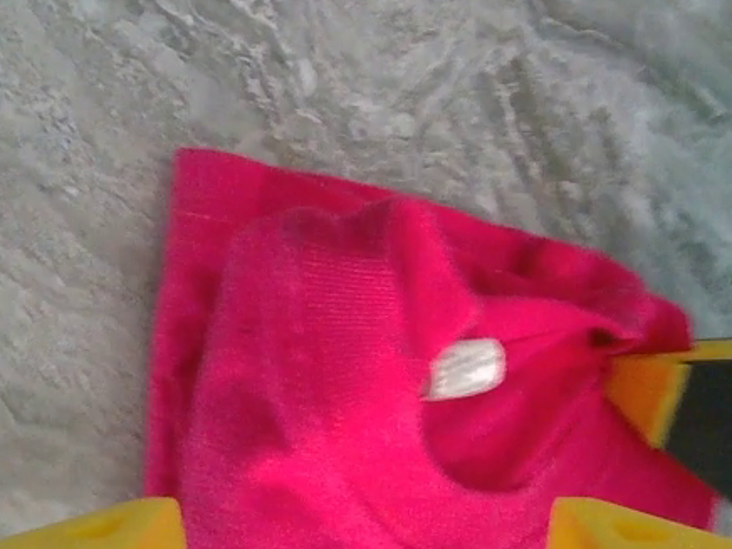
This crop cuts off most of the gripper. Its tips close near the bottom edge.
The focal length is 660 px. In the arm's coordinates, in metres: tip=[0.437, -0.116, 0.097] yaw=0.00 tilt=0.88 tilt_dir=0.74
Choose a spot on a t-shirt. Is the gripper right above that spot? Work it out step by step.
T-shirt: at (348, 455)
Going straight down, the gripper lands at: (150, 469)
Error right in the image ≈ 0.028 m
Error up in the image ≈ 0.004 m
Image right, in the arm's axes = (cos(yaw), sin(yaw)) = (cos(0.00), sin(0.00)) = (1.000, 0.000)
Image up, in the arm's axes = (-sin(yaw), cos(yaw)) = (0.000, 1.000)
Move = error right * image right + error up * image up = 0.028 * (1.000, 0.000) + 0.004 * (0.000, 1.000) = (0.028, 0.004) m
Goal = tip + move = (0.437, -0.116) + (0.028, 0.004) = (0.465, -0.112) m
Length of the move = sqrt(0.028^2 + 0.004^2) = 0.028 m
Lined up (within 0.02 m)? 0.028 >= 0.02, so no
